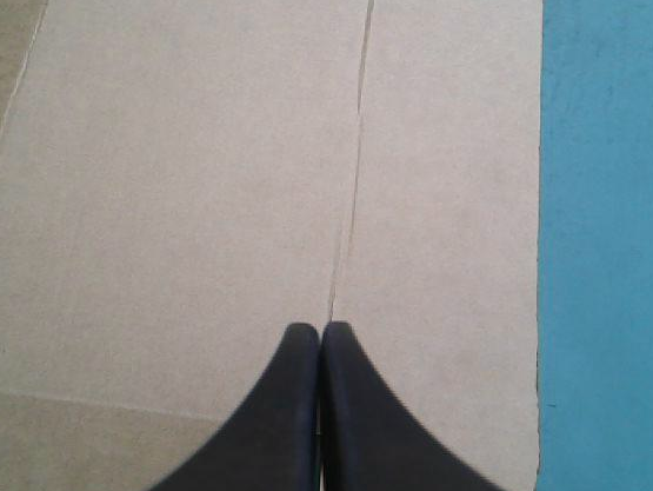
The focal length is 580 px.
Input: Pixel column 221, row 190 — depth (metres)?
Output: 0.305 metres.
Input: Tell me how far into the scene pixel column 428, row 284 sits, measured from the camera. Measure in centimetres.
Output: 29.9 centimetres.
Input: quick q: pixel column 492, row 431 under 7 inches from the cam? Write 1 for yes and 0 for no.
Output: 0
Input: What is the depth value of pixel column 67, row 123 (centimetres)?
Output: 30.9 centimetres.
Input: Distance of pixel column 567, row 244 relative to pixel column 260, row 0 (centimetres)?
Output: 22.3 centimetres.
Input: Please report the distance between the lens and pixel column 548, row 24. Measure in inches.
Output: 13.6 inches.
